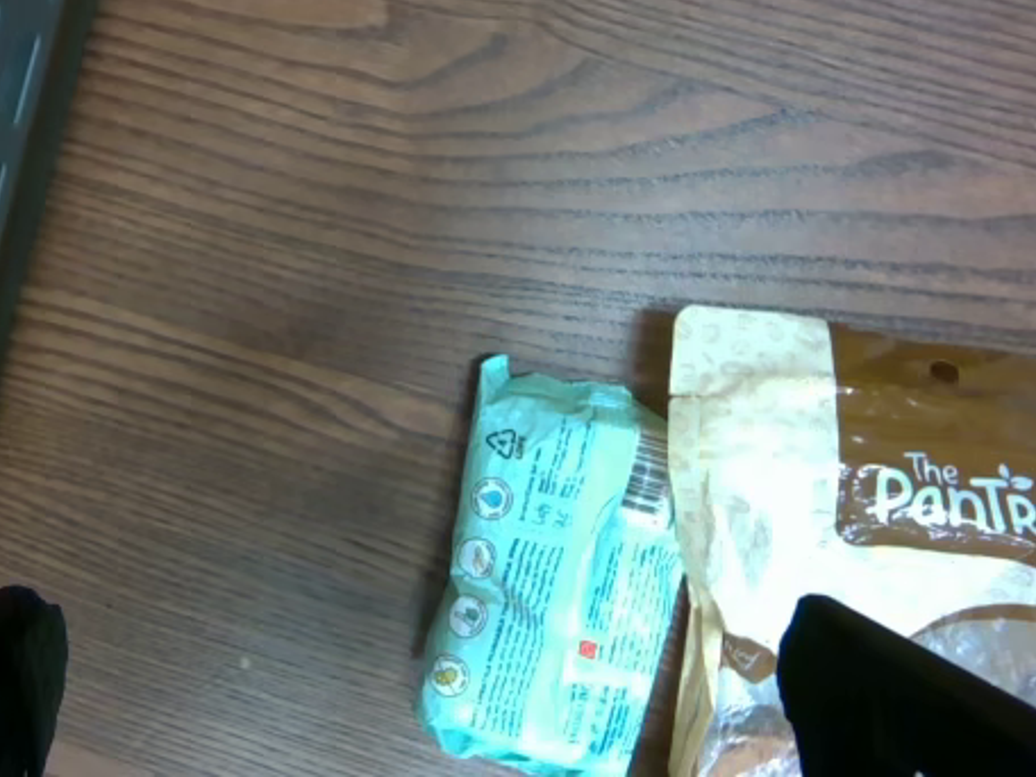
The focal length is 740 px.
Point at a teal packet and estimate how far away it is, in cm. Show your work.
Position in the image: (553, 621)
Edges: (454, 553), (673, 595)
Size in the image = √((673 − 454)² + (595 − 553)²) = 223 px
Actual size ≈ 6.9 cm
Depth = focal length × actual size / size in the image = 740 × 6.9 / 223 = 22.9 cm
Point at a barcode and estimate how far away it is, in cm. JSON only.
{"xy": [648, 500], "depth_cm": 22.7}
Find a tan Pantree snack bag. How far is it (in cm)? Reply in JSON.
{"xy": [905, 471], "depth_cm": 19.3}
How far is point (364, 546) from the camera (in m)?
0.256
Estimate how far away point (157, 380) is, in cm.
25.6
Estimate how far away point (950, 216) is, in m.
0.234
